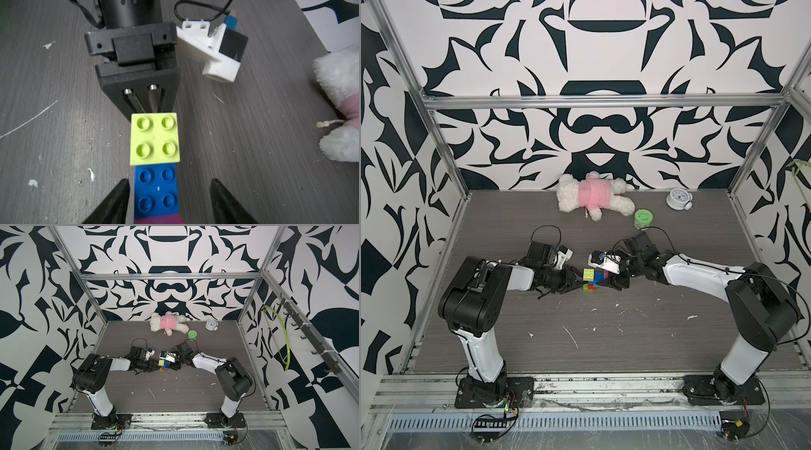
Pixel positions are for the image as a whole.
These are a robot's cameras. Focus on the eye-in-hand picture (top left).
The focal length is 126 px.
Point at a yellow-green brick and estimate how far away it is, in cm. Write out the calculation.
Location: (154, 138)
Edges: (130, 139), (178, 138)
Span in pixels = sqrt((178 - 130)**2 + (139 - 138)**2) = 48 px
Actual span ~ 3.2 cm
Distance from the camera = focal length * actual span / span in pixels = 126 * 3.2 / 48 = 8.4 cm
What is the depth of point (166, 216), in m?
0.084
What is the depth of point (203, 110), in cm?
20.8
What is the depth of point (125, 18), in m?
0.104
